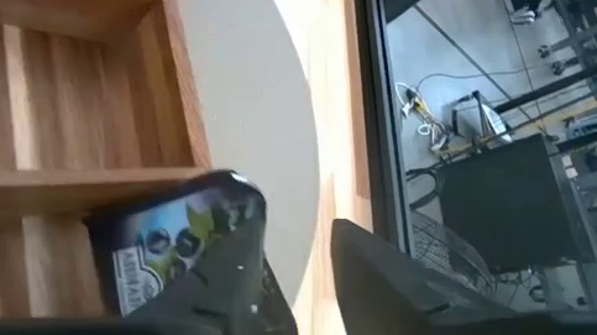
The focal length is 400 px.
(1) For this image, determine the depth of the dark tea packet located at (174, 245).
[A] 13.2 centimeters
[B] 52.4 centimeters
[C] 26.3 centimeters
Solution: [A]
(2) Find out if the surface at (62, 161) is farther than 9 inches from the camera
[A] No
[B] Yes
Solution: [A]
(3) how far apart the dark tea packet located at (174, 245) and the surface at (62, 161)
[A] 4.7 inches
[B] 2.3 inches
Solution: [B]
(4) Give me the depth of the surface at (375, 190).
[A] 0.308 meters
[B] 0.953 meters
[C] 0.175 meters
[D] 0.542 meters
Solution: [A]
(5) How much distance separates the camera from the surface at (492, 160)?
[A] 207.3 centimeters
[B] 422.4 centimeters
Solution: [A]
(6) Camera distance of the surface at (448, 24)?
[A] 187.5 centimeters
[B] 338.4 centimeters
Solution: [B]
